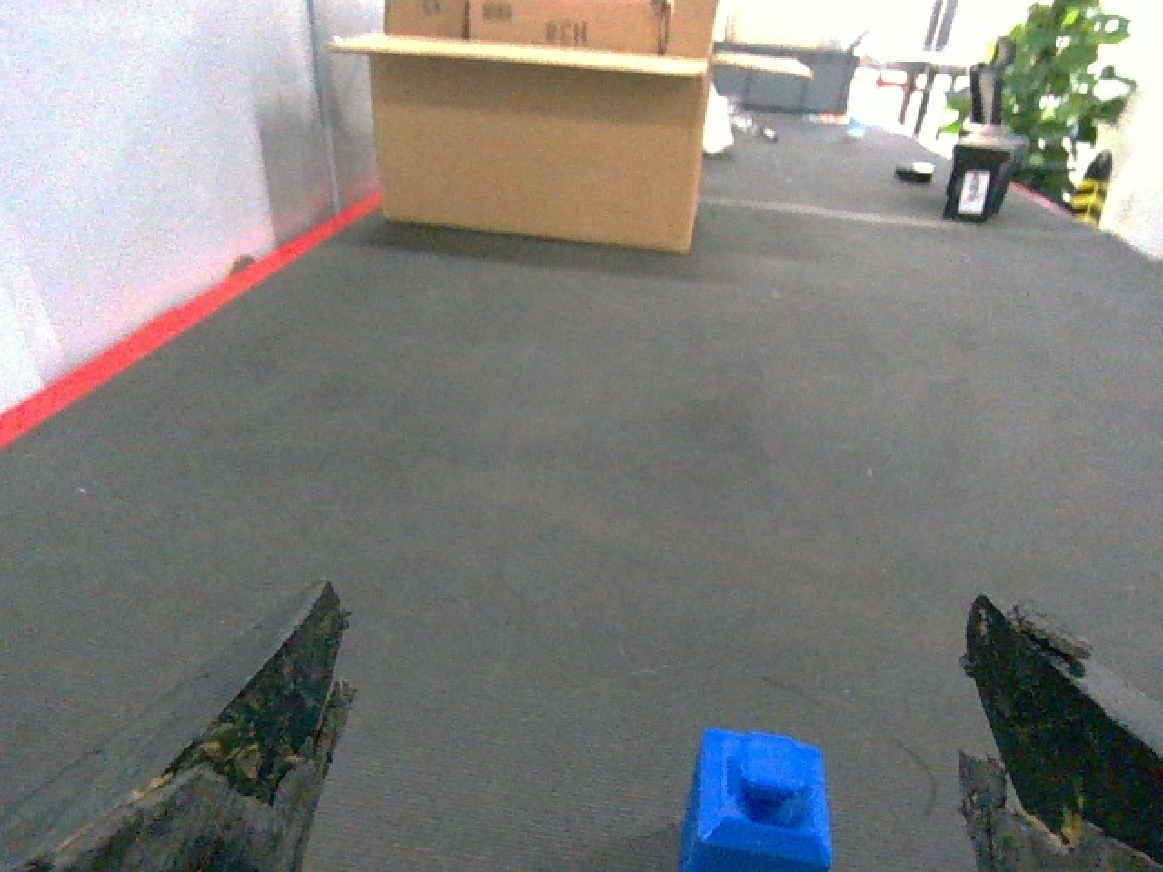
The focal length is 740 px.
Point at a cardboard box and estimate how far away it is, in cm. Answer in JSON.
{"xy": [611, 28], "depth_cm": 94.2}
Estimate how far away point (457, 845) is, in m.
0.31
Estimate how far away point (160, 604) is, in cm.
41.7
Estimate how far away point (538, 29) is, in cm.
95.6
